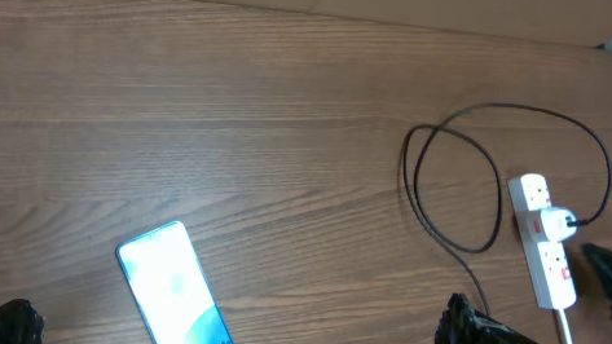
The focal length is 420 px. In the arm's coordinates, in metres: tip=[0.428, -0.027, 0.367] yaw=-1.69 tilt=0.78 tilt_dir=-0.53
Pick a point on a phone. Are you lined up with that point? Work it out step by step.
Phone: pixel (157, 256)
Where the gripper would land, going straight down: (109, 290)
Offset right in the image ≈ 0.045 m
Offset up in the image ≈ 0.035 m
Image right, in the arm's axes = (cos(yaw), sin(yaw)) = (cos(-1.69), sin(-1.69)) = (-0.119, -0.993)
Image up, in the arm's axes = (-sin(yaw), cos(yaw)) = (0.993, -0.119)
Move = offset right × image right + offset up × image up = 0.045 × (-0.119, -0.993) + 0.035 × (0.993, -0.119) = (0.029, -0.049) m
New position = tip + move = (0.428, -0.027) + (0.029, -0.049) = (0.457, -0.076) m
Distance to move = √(0.029² + (-0.049)²) = 0.057 m
Lined up (within 0.02 m)? 0.057 ≥ 0.02, so no
